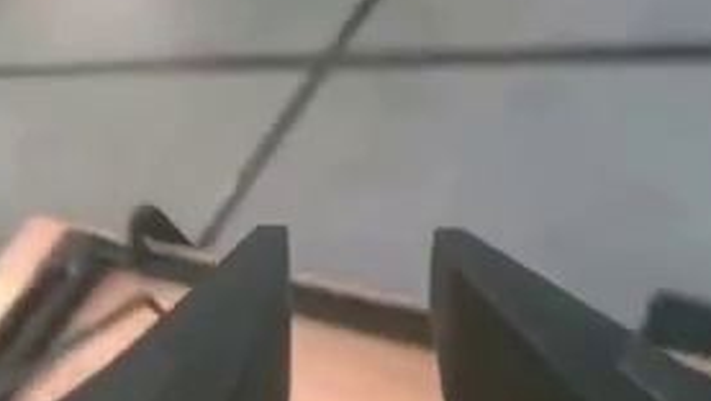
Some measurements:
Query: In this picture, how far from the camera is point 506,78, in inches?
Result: 83.9
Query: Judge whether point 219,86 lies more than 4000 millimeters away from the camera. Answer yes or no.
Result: No.
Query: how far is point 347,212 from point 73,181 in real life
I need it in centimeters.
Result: 108.9
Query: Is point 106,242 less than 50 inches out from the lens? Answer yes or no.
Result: Yes.
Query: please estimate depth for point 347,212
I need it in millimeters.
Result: 2039
